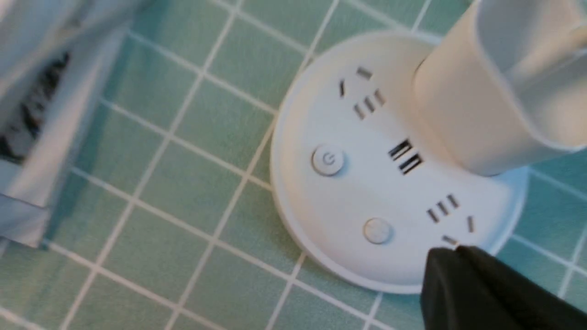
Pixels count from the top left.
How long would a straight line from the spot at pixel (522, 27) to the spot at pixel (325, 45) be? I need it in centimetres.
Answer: about 10.7 centimeters
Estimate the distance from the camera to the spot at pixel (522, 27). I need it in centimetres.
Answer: about 15.9 centimeters
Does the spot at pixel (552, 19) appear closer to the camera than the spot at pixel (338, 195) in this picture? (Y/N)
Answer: Y
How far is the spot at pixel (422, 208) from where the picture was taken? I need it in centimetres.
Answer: about 20.3 centimeters
